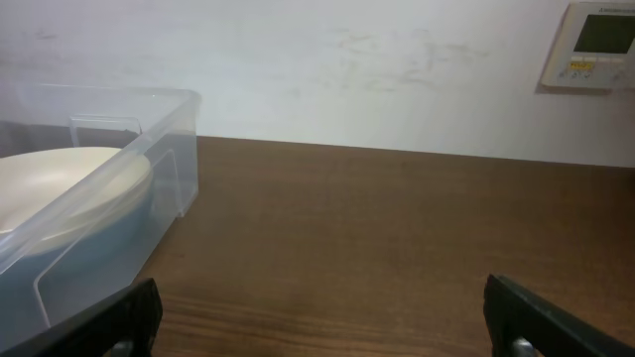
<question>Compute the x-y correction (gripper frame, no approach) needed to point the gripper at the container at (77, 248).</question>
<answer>0.166 m to the left, then 0.067 m down</answer>
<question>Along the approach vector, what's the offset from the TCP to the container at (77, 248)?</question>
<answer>0.109 m</answer>
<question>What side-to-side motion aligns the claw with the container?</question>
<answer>0.166 m to the left</answer>
